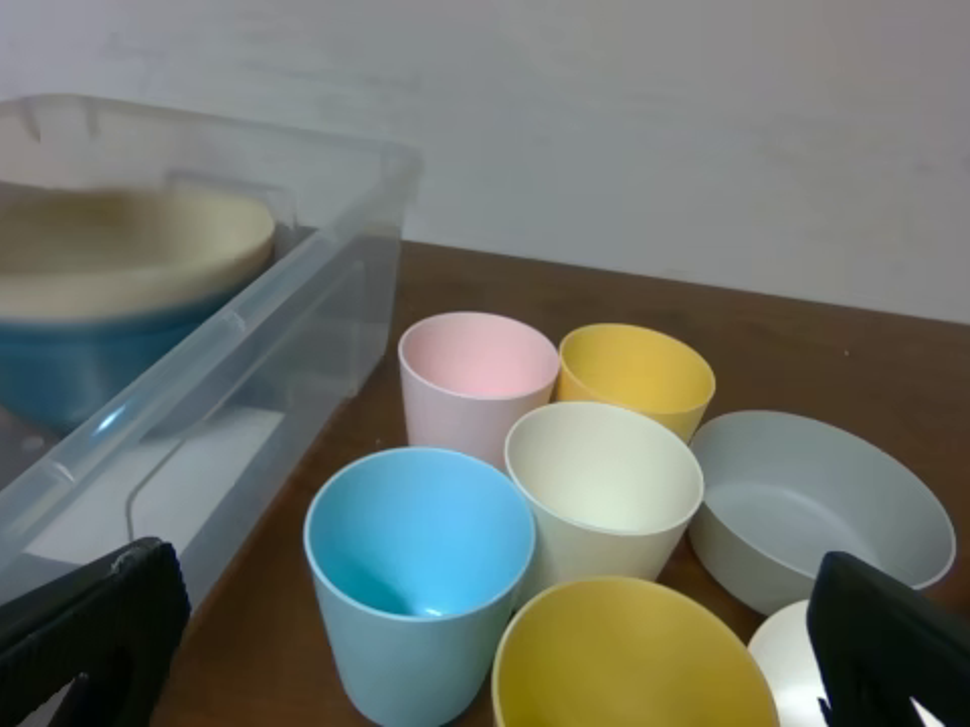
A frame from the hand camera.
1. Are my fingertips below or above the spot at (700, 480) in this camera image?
below
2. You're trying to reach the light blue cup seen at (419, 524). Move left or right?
left
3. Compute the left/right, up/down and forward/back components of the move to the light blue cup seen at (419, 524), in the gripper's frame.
left: 2.8 cm; down: 10.0 cm; forward: 14.3 cm
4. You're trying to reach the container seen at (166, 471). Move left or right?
left
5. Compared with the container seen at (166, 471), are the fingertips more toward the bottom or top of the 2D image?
bottom
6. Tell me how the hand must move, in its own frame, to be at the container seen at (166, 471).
left: 10.6 cm; down: 5.1 cm; forward: 10.8 cm
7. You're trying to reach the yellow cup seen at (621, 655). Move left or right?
right
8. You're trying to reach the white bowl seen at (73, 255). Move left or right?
left
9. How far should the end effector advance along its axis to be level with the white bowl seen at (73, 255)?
~30.0 cm
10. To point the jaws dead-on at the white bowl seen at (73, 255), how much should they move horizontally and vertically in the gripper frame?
left: 24.5 cm; down: 3.1 cm
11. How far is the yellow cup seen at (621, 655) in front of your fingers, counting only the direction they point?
~8.1 cm
